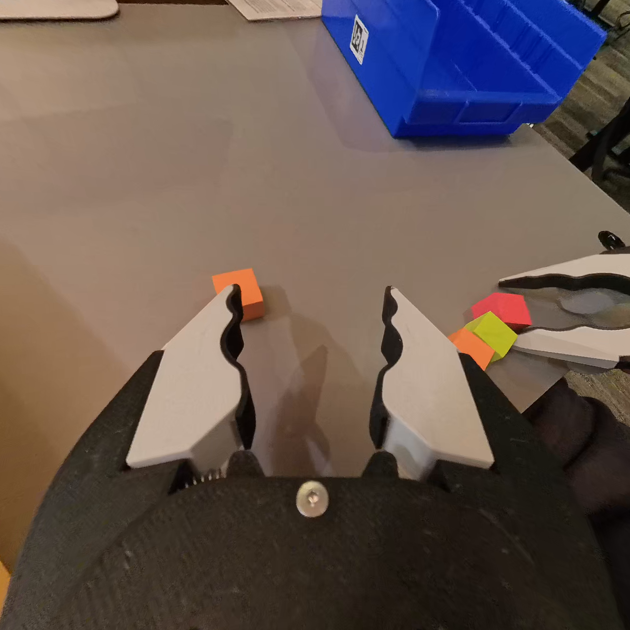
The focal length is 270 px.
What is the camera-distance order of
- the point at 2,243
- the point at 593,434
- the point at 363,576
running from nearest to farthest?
the point at 363,576 < the point at 2,243 < the point at 593,434

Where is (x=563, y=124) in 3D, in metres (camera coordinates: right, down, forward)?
(1.723, -1.323, 1.859)

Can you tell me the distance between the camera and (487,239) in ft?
0.880

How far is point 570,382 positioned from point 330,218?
125.9cm

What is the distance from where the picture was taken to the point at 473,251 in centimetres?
25.8

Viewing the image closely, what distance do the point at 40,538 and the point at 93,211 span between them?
22.3 cm

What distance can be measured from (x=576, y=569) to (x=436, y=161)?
35.2cm

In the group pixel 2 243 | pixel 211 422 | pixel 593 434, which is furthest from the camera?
pixel 593 434

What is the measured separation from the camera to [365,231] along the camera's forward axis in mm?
243

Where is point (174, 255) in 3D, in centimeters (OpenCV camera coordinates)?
(-10.2, -4.4, 19.9)

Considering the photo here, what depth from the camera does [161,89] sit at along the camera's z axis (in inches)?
10.65

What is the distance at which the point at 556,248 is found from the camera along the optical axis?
282 mm

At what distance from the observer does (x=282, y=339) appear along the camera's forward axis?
0.188 metres

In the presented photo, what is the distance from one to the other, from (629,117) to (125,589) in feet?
5.787

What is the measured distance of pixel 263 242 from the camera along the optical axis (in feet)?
0.715

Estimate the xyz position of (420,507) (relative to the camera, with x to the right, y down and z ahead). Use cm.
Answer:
(1.9, 3.5, 4.9)

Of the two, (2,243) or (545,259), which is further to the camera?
(545,259)

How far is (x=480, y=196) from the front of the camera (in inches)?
11.59

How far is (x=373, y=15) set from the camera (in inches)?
11.23

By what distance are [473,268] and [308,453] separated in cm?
21.4

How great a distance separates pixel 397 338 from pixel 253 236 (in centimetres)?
16.2

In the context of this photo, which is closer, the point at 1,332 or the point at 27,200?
the point at 1,332

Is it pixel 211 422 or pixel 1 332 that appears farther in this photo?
pixel 1 332
